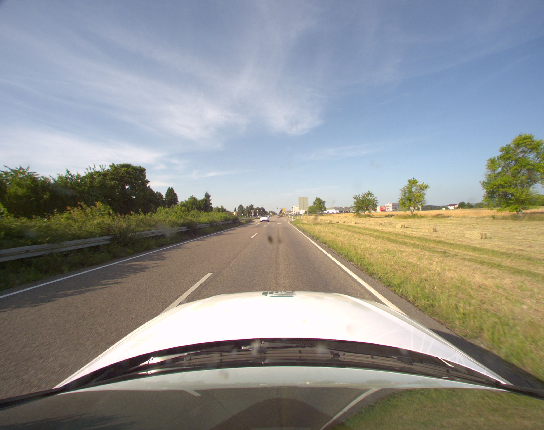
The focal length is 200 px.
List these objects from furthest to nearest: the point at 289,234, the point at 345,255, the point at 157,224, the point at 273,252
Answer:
the point at 289,234, the point at 157,224, the point at 273,252, the point at 345,255

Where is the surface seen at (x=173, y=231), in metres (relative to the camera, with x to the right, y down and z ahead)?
(-6.27, 1.10, 12.47)

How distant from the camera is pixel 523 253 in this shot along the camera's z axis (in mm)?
7853

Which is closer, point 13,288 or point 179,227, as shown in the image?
point 13,288

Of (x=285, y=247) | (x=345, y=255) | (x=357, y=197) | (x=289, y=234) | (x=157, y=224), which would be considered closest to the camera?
(x=345, y=255)

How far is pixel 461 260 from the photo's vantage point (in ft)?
23.9

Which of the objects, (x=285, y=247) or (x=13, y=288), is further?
(x=285, y=247)

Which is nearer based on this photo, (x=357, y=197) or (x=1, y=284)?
(x=1, y=284)

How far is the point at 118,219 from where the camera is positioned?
344 inches

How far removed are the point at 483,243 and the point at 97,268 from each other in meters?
16.2

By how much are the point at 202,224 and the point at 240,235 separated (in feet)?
14.4

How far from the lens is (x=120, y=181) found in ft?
105

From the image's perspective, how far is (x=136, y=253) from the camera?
28.4 ft

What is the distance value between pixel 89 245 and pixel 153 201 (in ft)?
114

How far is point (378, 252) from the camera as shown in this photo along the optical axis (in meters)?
8.00

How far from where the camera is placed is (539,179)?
20.2m

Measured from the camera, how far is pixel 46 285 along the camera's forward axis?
4.63 m

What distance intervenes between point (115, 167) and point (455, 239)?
146ft

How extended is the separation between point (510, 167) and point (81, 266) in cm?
3567

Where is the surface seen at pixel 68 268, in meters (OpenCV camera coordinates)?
(-5.93, 1.53, 5.83)

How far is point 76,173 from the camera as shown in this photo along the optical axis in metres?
27.2

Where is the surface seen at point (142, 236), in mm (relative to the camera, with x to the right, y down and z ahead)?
(-6356, 1088, 9677)

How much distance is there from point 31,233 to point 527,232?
24386 mm
